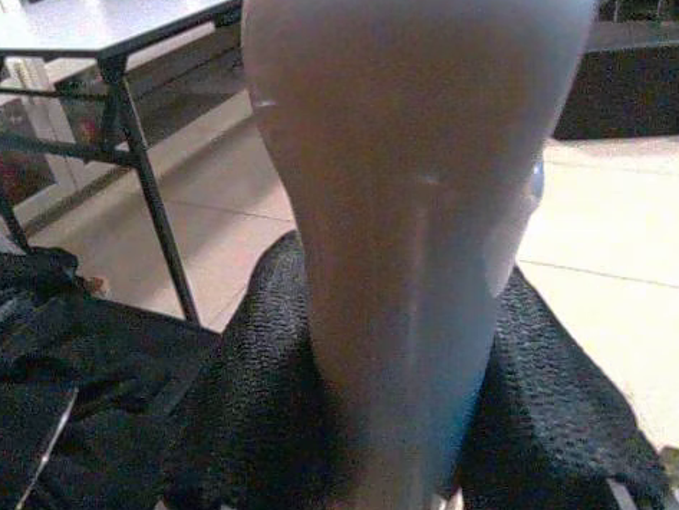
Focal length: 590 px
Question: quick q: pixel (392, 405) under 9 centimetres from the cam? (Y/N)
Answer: Y

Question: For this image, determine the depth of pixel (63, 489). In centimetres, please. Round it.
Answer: 76 centimetres

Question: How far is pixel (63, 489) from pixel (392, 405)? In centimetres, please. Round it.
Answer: 83 centimetres

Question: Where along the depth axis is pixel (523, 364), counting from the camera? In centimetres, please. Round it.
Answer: 7 centimetres

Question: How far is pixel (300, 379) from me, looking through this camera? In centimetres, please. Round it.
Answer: 6 centimetres

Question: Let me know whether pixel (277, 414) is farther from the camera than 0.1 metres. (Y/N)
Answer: N

